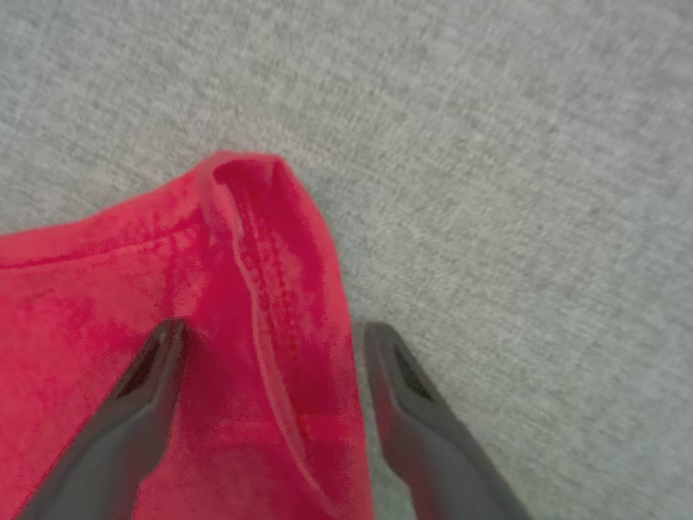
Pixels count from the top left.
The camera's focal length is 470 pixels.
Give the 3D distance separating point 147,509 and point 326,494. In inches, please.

1.7 inches

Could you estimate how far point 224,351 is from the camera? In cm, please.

9.6 centimetres

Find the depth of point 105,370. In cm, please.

9.5 centimetres

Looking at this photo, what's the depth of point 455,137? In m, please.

0.094 metres

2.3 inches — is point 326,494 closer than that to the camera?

No

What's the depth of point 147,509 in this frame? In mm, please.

99 millimetres

